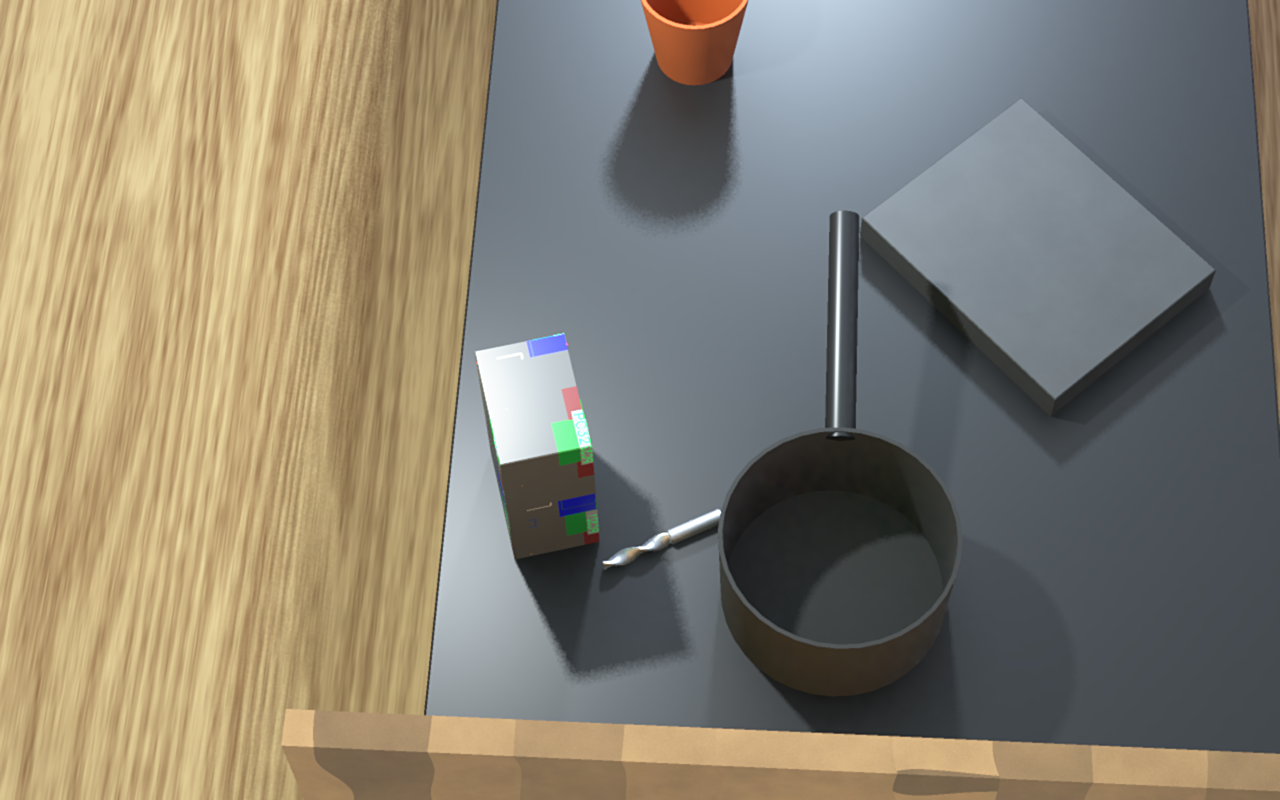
the box at [1036, 255] est. width:
0.7ft.
the box at [1036, 255] z distance from camera:
6.3ft.
